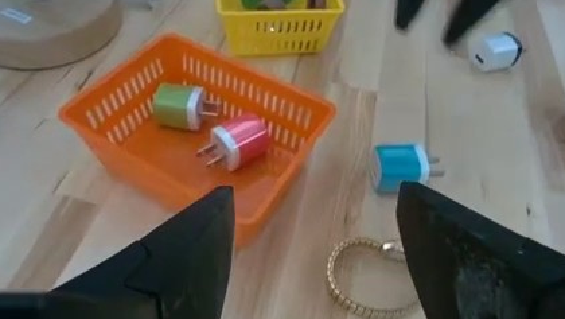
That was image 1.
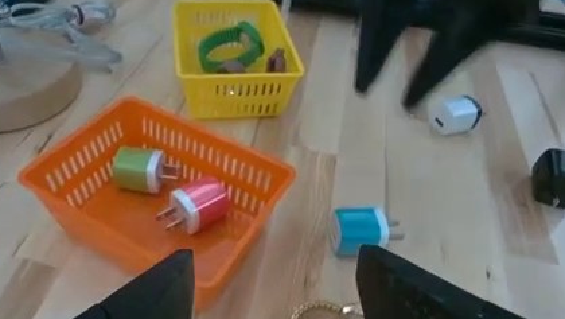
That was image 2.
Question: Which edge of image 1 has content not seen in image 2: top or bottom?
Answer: bottom

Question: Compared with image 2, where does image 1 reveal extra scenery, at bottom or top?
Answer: bottom

